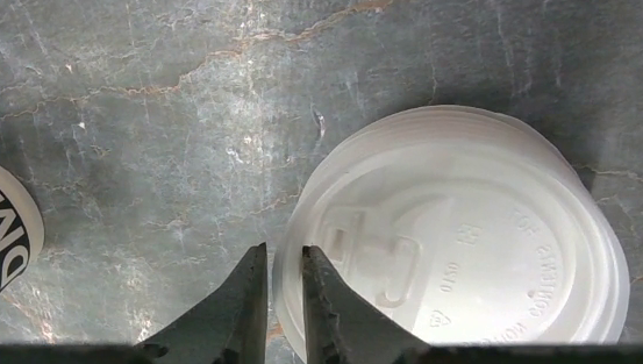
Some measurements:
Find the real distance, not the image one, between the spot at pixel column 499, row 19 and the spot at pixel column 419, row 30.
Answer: ~0.023 m.
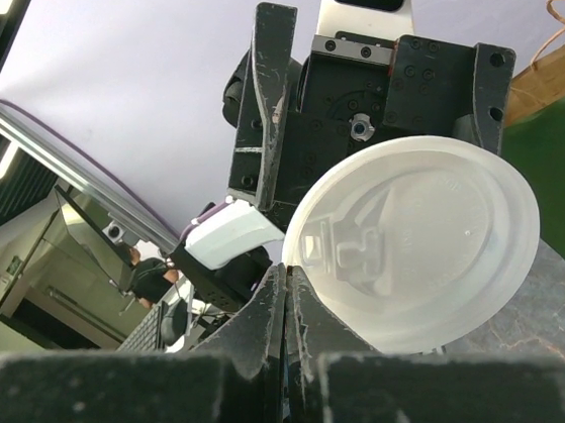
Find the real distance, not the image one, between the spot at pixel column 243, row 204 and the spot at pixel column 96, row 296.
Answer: ~5.356 m.
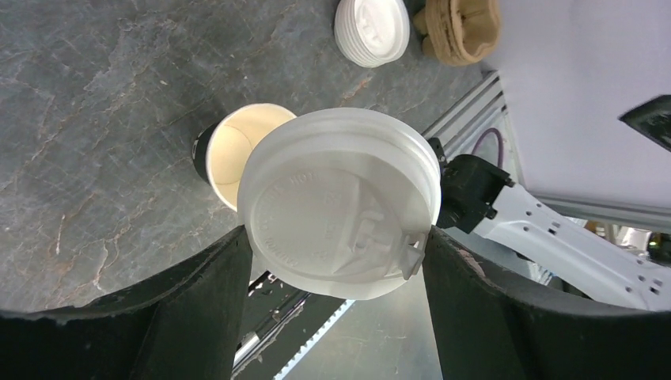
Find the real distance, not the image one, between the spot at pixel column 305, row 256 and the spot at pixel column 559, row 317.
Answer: ~0.104 m.
